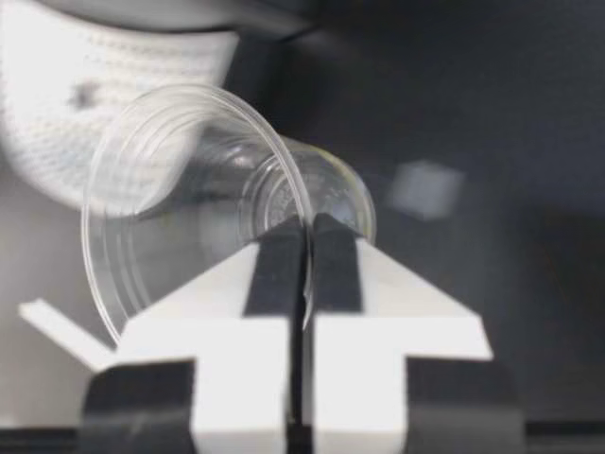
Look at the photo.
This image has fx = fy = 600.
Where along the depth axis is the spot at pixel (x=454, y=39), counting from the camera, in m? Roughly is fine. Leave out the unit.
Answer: 0.23
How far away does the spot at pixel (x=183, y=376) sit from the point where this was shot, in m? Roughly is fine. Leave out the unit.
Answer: 0.06
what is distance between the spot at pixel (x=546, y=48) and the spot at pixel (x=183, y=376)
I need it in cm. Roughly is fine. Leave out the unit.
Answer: 19
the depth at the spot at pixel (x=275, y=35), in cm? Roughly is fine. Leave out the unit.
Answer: 25
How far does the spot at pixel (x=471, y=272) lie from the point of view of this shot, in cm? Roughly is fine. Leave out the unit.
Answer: 22
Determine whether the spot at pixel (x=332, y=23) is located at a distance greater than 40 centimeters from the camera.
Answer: nope
